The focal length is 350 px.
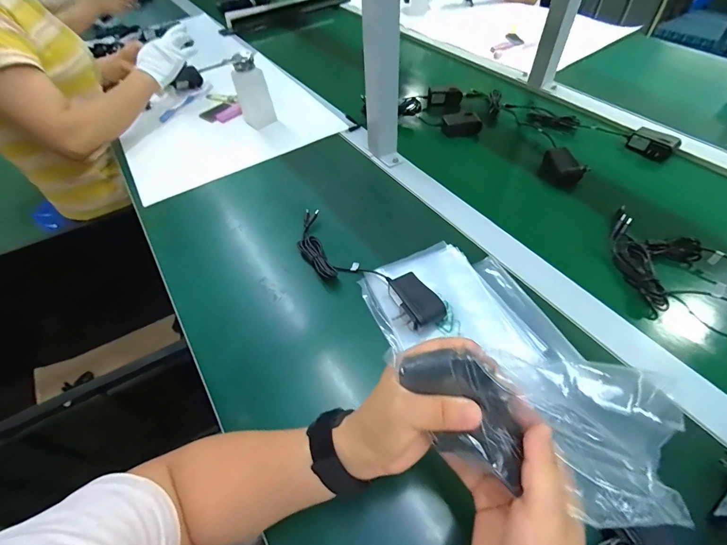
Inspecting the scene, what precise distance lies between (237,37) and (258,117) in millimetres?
566

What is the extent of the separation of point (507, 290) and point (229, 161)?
28.71 inches

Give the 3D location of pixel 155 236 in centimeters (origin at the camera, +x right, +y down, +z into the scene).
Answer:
(-36.6, -6.3, 62.0)

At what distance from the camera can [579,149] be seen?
2.296ft

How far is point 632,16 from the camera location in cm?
196.1

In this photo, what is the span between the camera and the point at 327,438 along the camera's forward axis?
0.270 m

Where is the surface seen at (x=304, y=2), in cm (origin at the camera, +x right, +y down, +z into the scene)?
(-20.4, -93.7, 121.6)

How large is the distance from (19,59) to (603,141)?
102.6 centimetres

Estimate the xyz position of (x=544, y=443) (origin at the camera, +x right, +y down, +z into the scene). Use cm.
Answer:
(11.1, 10.5, 21.6)

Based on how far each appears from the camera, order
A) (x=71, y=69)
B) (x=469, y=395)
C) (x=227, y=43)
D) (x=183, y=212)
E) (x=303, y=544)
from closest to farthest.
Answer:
(x=469, y=395), (x=303, y=544), (x=183, y=212), (x=71, y=69), (x=227, y=43)

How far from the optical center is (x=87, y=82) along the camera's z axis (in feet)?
2.370

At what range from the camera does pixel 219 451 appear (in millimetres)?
313

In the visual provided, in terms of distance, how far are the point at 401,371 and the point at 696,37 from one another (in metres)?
2.570

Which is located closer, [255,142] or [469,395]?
[469,395]

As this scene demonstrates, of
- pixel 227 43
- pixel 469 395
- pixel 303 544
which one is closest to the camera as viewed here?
pixel 469 395

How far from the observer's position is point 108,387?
53.6 cm

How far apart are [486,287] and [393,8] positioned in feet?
1.357

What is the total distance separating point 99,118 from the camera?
2.180 feet

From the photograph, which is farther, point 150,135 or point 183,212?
point 150,135

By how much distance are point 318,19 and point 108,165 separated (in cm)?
92.5

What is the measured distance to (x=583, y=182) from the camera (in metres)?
0.704

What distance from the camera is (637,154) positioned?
0.651 meters

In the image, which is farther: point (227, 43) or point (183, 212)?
point (227, 43)
